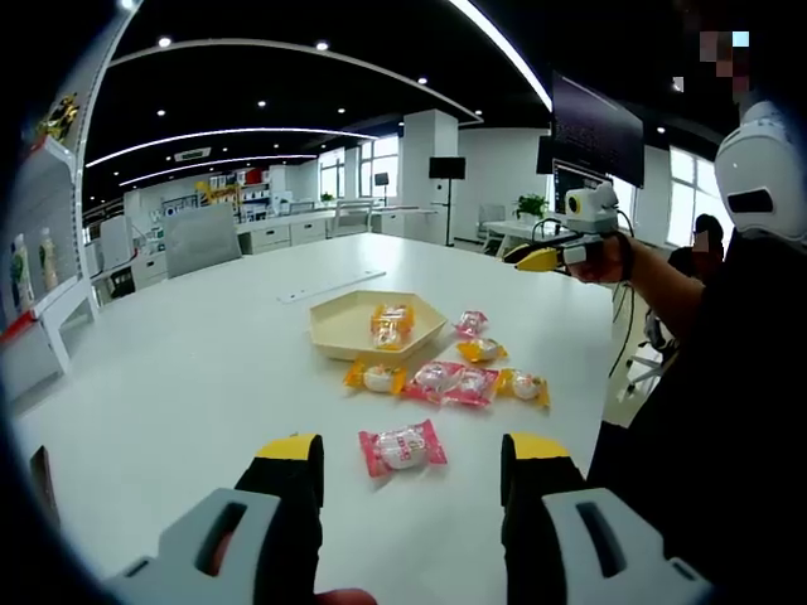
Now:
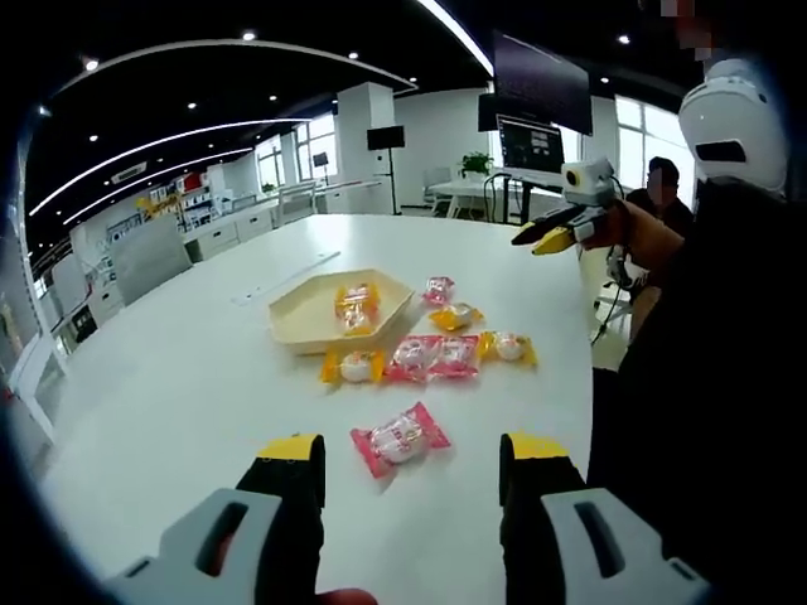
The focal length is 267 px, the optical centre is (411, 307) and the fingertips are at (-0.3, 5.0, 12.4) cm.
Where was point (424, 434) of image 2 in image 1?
[426, 447]
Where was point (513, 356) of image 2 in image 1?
[528, 395]
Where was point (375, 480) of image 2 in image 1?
[371, 480]
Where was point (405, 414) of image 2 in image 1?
[412, 427]
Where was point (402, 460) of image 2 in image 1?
[401, 467]
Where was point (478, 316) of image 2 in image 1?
[502, 354]
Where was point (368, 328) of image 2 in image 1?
[398, 346]
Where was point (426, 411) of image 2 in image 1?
[433, 428]
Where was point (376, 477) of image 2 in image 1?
[372, 476]
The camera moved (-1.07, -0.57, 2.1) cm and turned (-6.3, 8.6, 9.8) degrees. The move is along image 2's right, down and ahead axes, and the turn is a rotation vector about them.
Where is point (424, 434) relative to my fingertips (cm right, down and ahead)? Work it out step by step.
Match in image 1: (426, 447)
Lens distortion: too large to triangulate
Depth ≈ 19.1 cm
Right of the camera ≈ 1.0 cm
Down from the camera ≈ 9.9 cm
Offset = (right, down, depth) − fingertips = (1.0, 9.9, 19.1) − (-0.3, 5.0, 12.4) = (1.3, 4.9, 6.7) cm
If I closed now, would that point be between the fingertips? no
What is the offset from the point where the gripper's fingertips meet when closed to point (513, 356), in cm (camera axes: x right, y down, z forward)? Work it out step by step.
Match in image 1: (528, 395)
Lens distortion: too large to triangulate
Depth ≈ 27.5 cm
Right of the camera ≈ 11.2 cm
Down from the camera ≈ 5.4 cm
Offset = (right, down, depth) − fingertips = (11.2, 5.4, 27.5) − (-0.3, 5.0, 12.4) = (11.5, 0.4, 15.1) cm
If I closed now, would that point be between the fingertips? no
